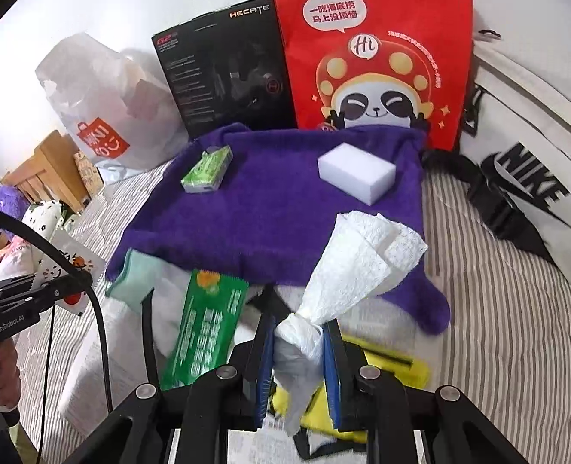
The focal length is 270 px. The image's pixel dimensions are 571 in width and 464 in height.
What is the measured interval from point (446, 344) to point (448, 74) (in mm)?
293

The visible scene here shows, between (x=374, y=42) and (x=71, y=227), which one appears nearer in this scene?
(x=374, y=42)

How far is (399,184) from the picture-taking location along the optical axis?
278 mm

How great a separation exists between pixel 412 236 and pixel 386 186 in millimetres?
196

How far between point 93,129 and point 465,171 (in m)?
0.569

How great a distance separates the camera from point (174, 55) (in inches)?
12.67

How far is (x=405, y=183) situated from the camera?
0.265 m

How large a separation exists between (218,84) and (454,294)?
0.416 m

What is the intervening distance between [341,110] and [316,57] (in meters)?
0.079

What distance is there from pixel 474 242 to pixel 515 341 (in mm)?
118

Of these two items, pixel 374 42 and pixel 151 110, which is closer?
pixel 374 42

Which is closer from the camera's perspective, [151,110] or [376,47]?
[376,47]

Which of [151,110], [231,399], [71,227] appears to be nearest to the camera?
[231,399]

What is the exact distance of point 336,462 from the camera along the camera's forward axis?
0.135 metres

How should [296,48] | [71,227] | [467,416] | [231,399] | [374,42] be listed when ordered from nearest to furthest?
[467,416] < [231,399] < [374,42] < [296,48] < [71,227]

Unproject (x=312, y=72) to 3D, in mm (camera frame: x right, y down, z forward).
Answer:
(32, -210, 300)

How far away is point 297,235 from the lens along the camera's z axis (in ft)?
0.910

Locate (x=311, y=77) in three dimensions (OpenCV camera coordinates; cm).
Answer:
(3.1, -20.5, 30.7)

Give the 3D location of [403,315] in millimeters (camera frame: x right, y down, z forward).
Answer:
(100, 70, 202)

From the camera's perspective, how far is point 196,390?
6.5cm

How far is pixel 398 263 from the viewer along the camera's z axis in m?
0.101

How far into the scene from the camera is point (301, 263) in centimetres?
22.3

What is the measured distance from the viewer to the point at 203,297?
21.7 cm
